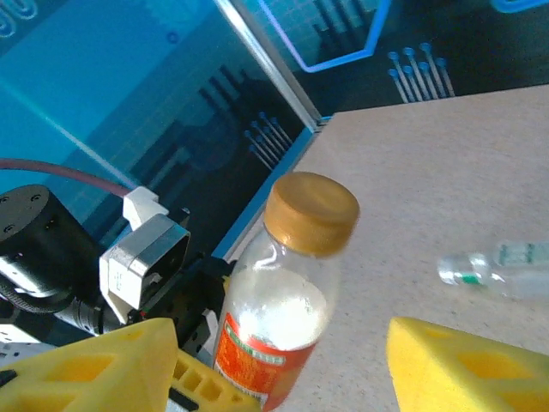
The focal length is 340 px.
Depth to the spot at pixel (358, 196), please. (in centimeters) 69.0 centimeters
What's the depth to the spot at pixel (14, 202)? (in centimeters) 22.5 centimeters
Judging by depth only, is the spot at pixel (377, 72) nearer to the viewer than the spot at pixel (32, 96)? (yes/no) no
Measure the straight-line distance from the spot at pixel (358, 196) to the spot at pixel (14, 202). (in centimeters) 58.0 centimeters
